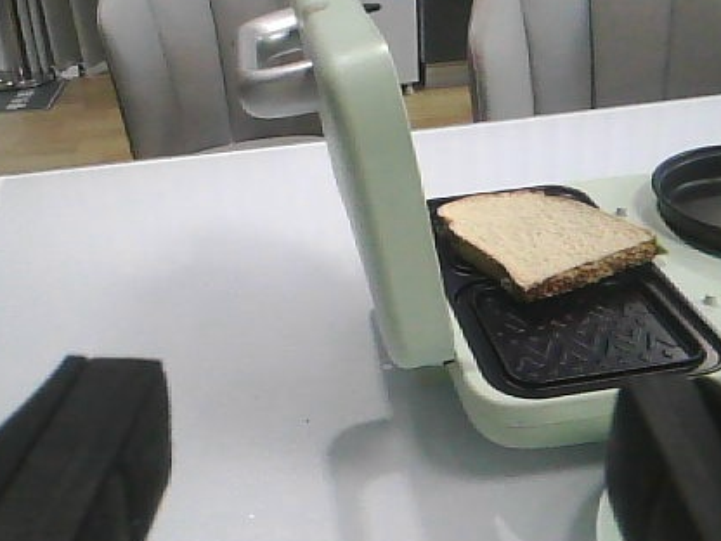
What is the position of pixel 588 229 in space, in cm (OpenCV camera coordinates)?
(15.0, -2.7, 55.3)

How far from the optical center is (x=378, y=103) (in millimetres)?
339

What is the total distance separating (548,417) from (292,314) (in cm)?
25.0

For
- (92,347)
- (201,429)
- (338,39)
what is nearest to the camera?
(338,39)

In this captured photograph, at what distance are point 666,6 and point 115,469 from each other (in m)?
1.454

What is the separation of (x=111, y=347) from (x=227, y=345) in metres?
0.083

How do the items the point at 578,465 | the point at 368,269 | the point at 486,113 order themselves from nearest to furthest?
1. the point at 368,269
2. the point at 578,465
3. the point at 486,113

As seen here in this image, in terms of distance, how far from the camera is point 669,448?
0.306 feet

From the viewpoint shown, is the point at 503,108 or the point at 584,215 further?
the point at 503,108

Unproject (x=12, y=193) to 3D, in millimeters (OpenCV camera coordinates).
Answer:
(-344, -77, 859)

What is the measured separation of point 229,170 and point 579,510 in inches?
21.55

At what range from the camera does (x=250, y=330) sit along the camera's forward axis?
24.19 inches

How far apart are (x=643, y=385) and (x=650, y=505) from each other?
1.5 centimetres

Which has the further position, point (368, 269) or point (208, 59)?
point (208, 59)

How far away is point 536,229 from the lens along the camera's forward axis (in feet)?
1.843

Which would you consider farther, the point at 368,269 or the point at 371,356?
the point at 371,356

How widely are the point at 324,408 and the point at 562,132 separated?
507 millimetres

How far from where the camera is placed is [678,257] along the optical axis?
540 millimetres

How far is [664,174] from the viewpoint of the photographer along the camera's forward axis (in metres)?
0.610

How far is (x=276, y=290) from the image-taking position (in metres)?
0.660

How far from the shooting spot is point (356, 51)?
34.8 cm

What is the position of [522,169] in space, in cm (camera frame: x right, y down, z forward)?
(16.0, -10.0, 83.0)

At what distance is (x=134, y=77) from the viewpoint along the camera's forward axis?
5.145 ft
